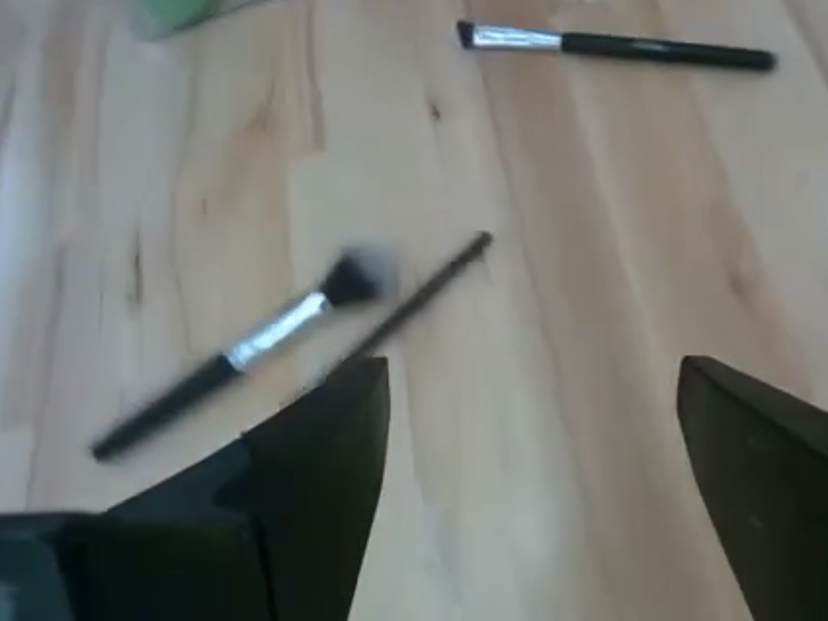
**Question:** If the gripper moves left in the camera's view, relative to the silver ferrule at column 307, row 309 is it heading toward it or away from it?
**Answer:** toward it

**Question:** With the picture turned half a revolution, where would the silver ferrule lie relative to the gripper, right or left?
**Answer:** right

